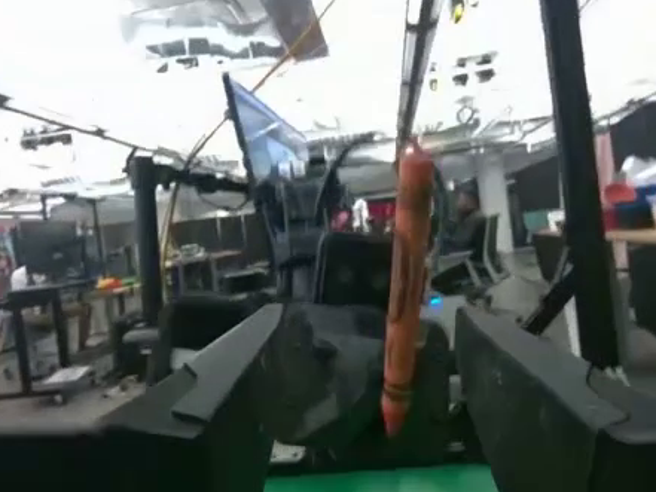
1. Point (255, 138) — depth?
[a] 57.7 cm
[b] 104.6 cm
[b] 104.6 cm
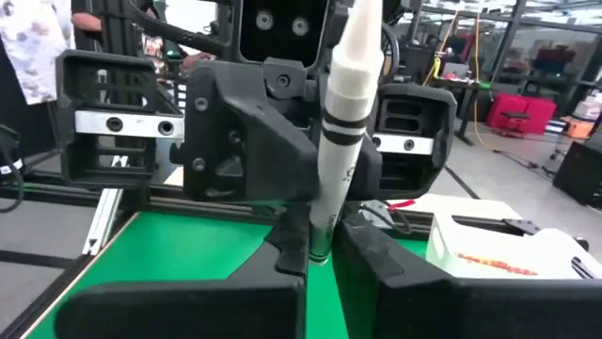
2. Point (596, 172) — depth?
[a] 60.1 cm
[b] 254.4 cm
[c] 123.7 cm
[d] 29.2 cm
[b] 254.4 cm
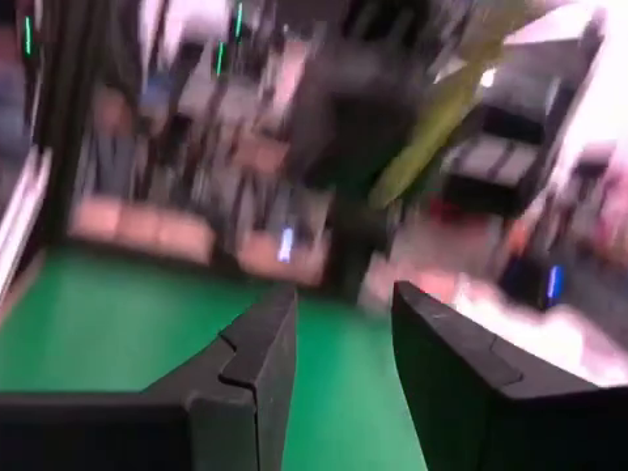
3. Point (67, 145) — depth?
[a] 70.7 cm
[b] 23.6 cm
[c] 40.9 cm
[c] 40.9 cm
